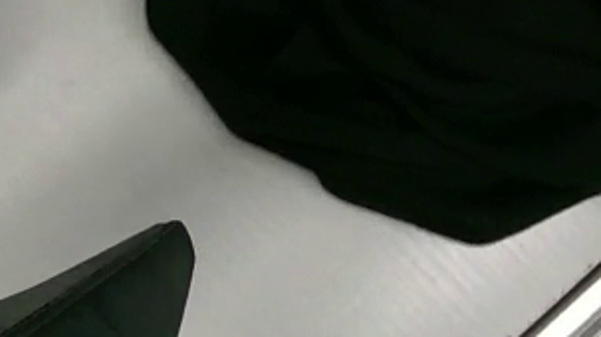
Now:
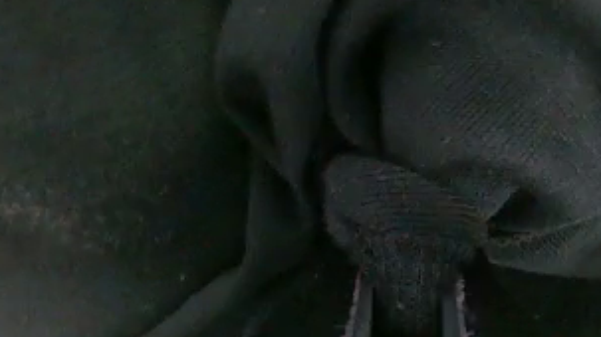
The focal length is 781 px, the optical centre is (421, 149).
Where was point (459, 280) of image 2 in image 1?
on the gripper
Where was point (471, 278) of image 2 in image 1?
on the gripper
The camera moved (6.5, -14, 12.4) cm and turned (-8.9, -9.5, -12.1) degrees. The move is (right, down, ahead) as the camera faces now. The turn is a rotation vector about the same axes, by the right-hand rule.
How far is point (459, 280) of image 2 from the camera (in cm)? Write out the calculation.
Same point in image 1: it moves with the camera, so can't triangulate
Estimated depth ≈ 10.8 cm
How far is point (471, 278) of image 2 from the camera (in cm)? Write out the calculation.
Same point in image 1: it moves with the camera, so can't triangulate
Estimated depth ≈ 10.9 cm
